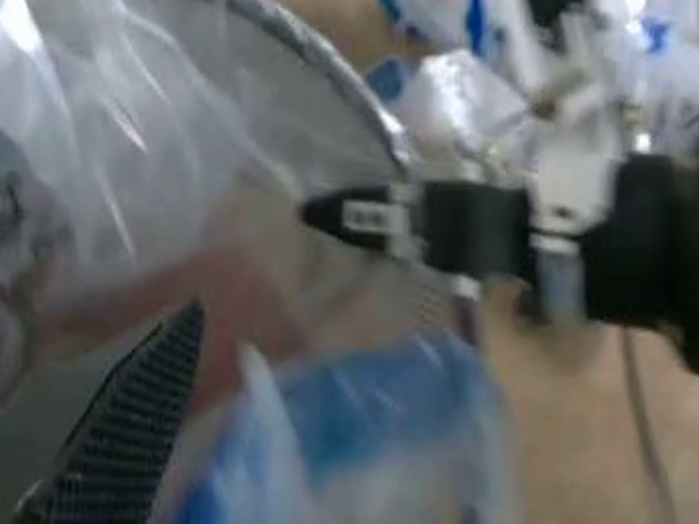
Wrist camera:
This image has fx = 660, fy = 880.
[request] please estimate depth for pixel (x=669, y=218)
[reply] I'd estimate 8.6 inches.
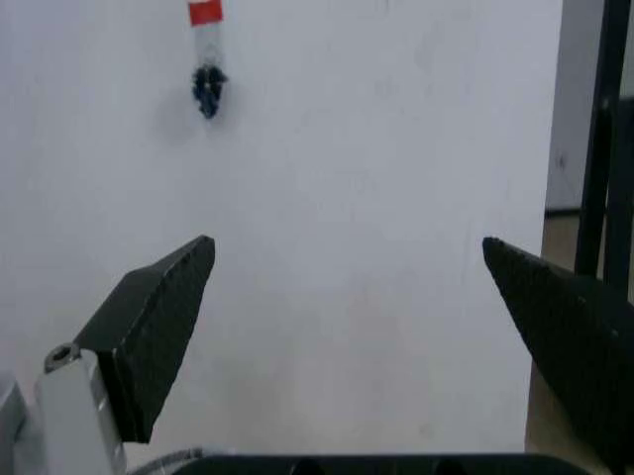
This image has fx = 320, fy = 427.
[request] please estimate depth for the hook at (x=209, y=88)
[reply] I'd estimate 18.5 inches.
